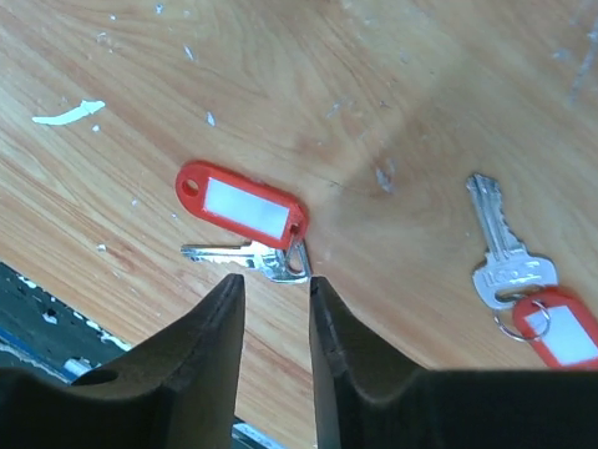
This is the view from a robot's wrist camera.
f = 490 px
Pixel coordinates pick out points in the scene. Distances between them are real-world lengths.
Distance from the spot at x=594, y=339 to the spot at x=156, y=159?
Roughly 16.2 cm
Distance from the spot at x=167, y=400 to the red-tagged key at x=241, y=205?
Roughly 11.2 cm
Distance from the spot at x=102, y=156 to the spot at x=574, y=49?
Roughly 15.1 cm
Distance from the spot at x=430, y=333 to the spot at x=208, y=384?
Roughly 11.8 cm
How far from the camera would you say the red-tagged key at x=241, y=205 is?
Roughly 16.8 cm
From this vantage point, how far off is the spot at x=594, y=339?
Roughly 16.2 cm
